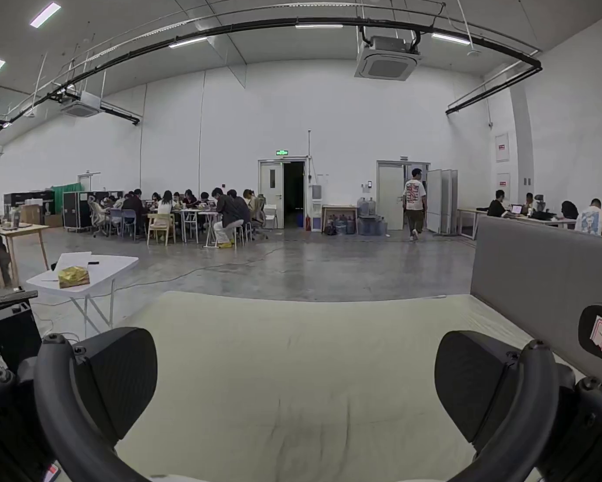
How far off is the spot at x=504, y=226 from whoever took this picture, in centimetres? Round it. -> 104
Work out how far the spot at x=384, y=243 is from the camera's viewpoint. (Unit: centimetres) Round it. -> 549
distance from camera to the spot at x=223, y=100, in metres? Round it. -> 6.78
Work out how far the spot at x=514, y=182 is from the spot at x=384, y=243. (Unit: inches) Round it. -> 195
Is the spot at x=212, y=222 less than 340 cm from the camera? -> no
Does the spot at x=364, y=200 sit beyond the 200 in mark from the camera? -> yes
